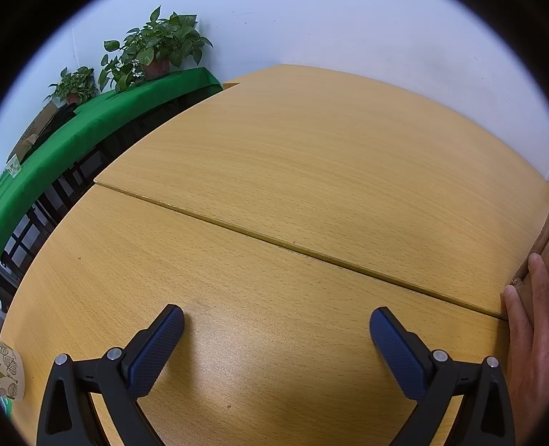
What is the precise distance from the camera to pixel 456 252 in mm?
133

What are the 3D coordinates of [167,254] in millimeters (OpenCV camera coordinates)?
(-74, 20, 139)

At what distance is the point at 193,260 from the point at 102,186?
0.176 m

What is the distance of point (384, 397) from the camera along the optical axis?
0.248 feet

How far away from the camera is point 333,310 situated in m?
0.113

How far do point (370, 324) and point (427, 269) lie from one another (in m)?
0.067

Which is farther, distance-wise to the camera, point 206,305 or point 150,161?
point 150,161

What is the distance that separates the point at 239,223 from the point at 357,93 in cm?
43.3

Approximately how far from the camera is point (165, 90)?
0.655 metres

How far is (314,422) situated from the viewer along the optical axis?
71 millimetres

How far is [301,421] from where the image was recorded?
0.072 m

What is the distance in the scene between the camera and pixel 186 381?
85mm

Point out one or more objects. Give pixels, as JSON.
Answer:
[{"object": "leaf-patterned paper cup", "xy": [4, 370]}, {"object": "green-covered shelf", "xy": [77, 130]}]

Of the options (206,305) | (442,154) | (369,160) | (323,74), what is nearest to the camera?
(206,305)

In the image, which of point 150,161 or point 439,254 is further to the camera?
point 150,161

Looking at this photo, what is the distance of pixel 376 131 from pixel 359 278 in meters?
0.227

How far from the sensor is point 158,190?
0.182m

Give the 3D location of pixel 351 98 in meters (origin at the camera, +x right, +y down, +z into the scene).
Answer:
(0.147, -0.245, 0.364)
